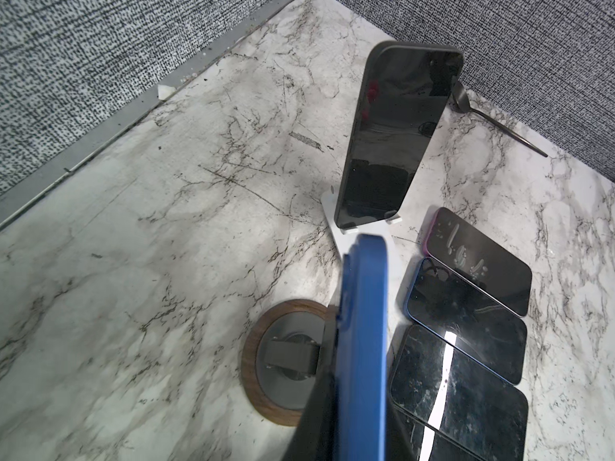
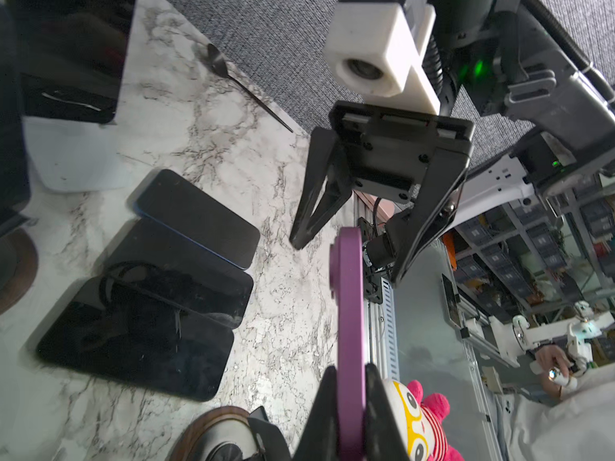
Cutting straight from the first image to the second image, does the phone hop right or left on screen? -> left
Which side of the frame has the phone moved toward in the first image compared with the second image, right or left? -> right
